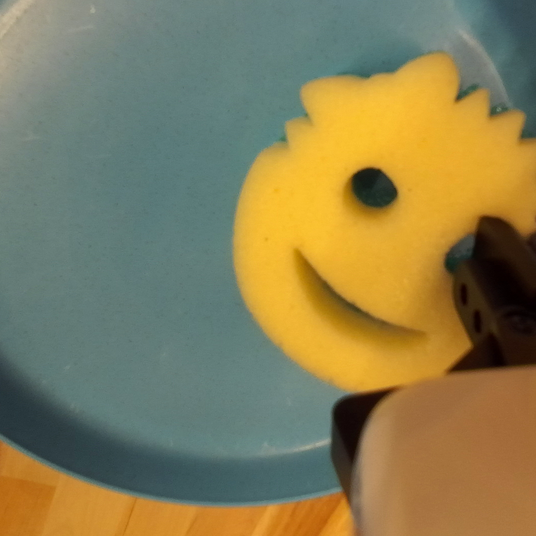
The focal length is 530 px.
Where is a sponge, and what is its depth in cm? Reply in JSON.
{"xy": [412, 237], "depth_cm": 15.3}
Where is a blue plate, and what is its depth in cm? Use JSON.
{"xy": [75, 248], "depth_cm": 20.0}
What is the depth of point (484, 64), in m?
0.177
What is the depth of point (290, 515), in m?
0.286
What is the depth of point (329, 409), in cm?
24.6
